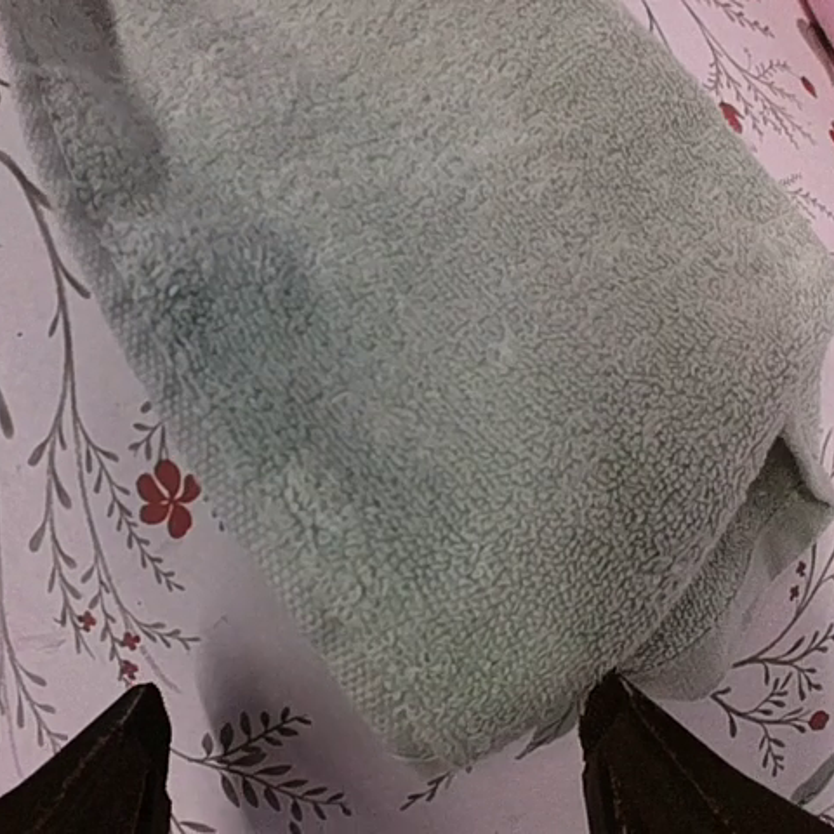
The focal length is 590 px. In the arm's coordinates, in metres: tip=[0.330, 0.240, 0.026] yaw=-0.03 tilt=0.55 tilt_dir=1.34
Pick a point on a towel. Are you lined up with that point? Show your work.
Towel: at (473, 317)
Spot straight below the gripper: (377, 716)
Offset right in the image ≈ 0.018 m
Offset up in the image ≈ 0.069 m
Image right, in the arm's axes = (cos(yaw), sin(yaw)) = (cos(-0.03), sin(-0.03)) = (1.000, -0.030)
Image up, in the arm's axes = (-sin(yaw), cos(yaw)) = (0.030, 1.000)
Move = offset right · image right + offset up · image up = 0.018 · (1.000, -0.030) + 0.069 · (0.030, 1.000) = (0.020, 0.068) m
Goal = tip + move = (0.330, 0.240) + (0.020, 0.068) = (0.350, 0.308) m
Distance to move = √(0.020² + 0.068²) = 0.071 m
Lined up (within 0.02 m)? 0.071 ≥ 0.02, so no
